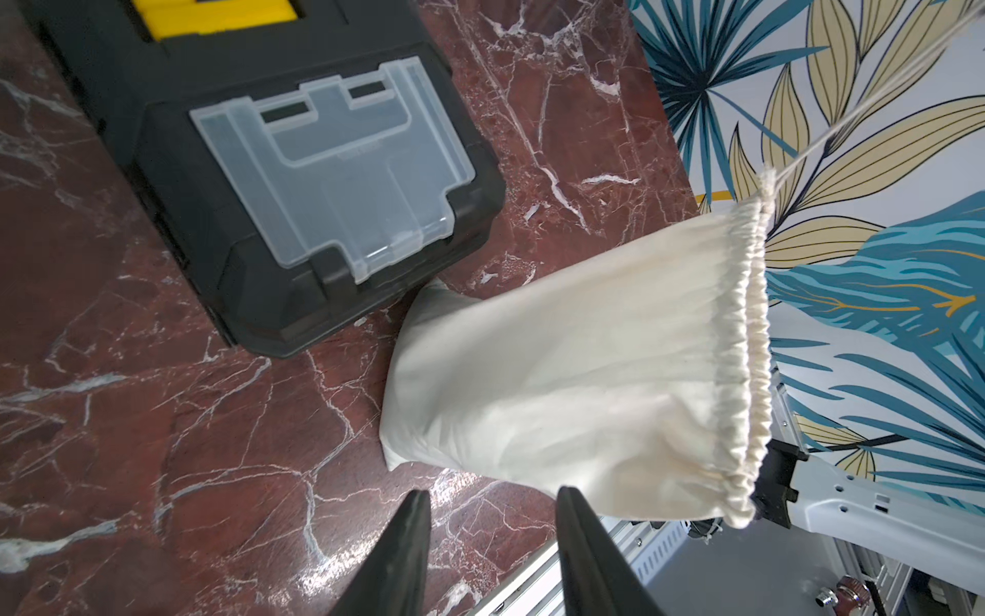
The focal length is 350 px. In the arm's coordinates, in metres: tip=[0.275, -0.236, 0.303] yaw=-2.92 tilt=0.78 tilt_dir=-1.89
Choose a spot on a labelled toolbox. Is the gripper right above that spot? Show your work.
Labelled toolbox: pixel (306, 159)
Where the gripper would land: (363, 410)
Gap right in the picture ≈ -0.060 m
Gap up in the picture ≈ 0.140 m
Picture right, in the arm's axes = (cos(yaw), sin(yaw)) = (cos(-2.92), sin(-2.92)) = (-0.976, -0.220)
Picture up, in the arm's axes = (-sin(yaw), cos(yaw)) = (0.220, -0.976)
Move = gap right * picture right + gap up * picture up = -0.060 * (-0.976, -0.220) + 0.140 * (0.220, -0.976) = (0.089, -0.123) m
New position = tip + move = (0.275, -0.236) + (0.089, -0.123) = (0.364, -0.359) m
Length of the move = sqrt(0.089^2 + (-0.123)^2) = 0.152 m
Lined up (within 0.02 m)? 0.152 >= 0.02, so no
